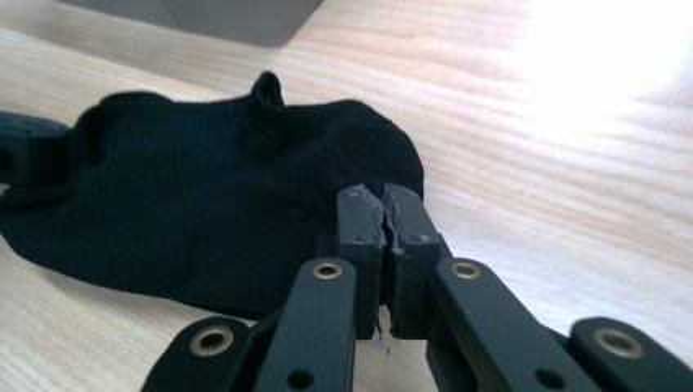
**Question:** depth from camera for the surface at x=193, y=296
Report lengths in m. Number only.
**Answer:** 0.107

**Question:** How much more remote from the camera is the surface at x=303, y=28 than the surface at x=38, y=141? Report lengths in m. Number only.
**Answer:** 0.071

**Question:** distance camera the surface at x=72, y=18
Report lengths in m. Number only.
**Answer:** 0.247

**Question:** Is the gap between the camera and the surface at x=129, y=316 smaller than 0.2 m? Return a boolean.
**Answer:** true

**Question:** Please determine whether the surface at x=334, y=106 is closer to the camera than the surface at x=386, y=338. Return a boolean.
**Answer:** false

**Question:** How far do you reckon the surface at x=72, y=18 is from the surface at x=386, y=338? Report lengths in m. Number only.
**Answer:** 0.299

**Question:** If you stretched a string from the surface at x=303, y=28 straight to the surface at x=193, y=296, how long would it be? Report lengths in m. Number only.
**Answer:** 0.158

